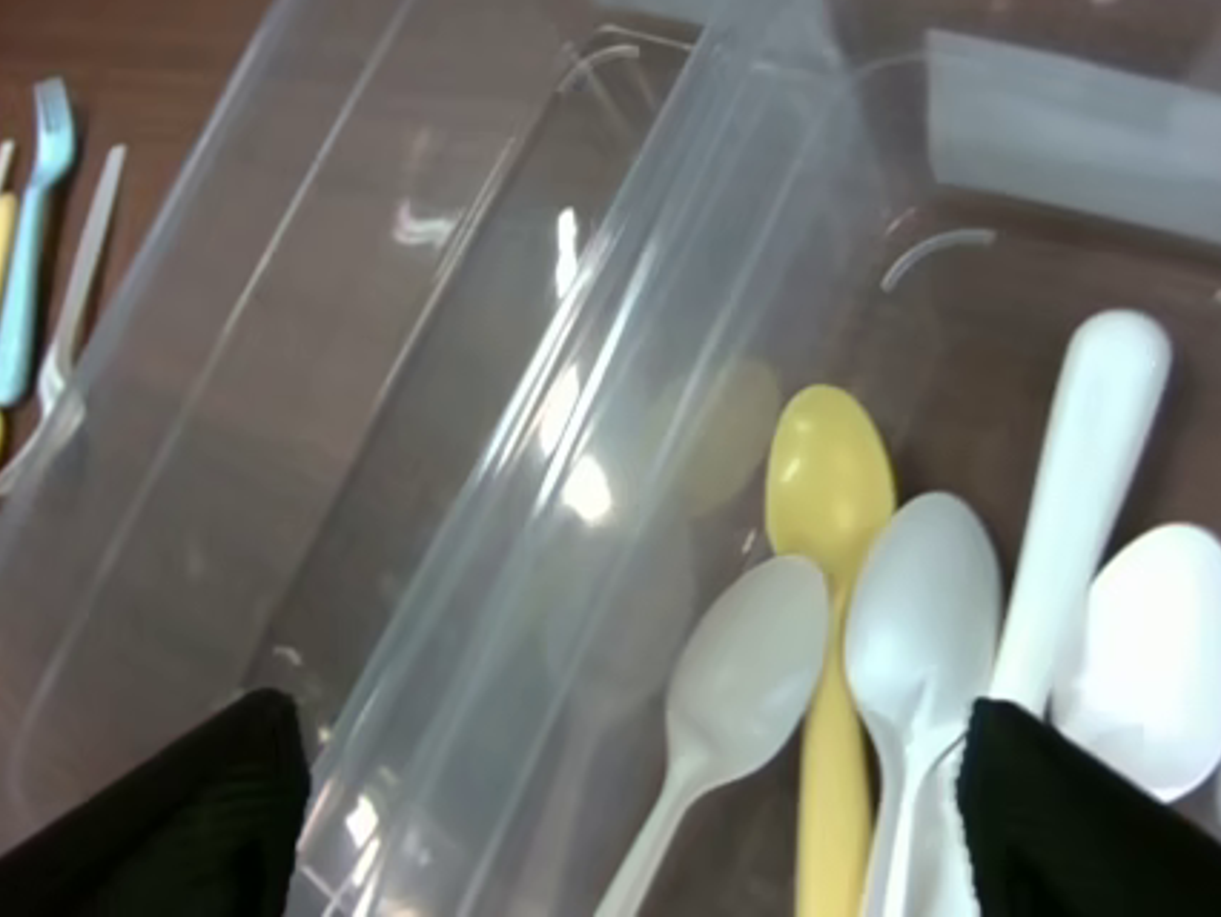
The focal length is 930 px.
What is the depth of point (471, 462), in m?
0.302
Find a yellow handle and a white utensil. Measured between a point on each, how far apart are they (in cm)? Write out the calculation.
Yellow handle: at (832, 775), depth ≈ 22.3 cm
White utensil: at (749, 660), depth ≈ 24.2 cm
Gap across the image ≈ 2.9 cm
Depth gap = 24.2 − 22.3 = 1.9 cm
Total distance = √(gap across the image² + depth gap²) = √(2.9² + 1.9²) = 3.5 cm
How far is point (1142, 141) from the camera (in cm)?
19.3
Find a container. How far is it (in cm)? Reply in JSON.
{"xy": [528, 58], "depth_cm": 30.9}
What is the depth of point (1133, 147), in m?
0.196
